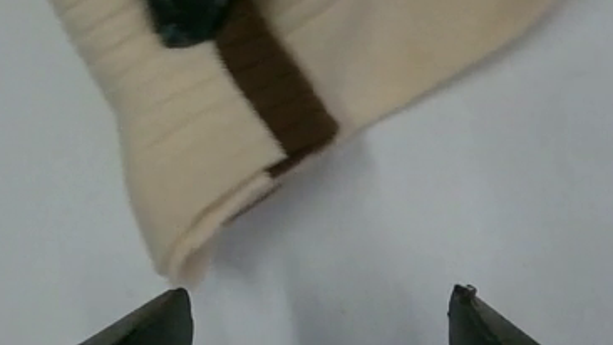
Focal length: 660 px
the beige sock at (360,27) horizontal offset from tool tip: right: 1.0 cm
tool tip to the beige sock at (360,27) along axis: 8.1 cm
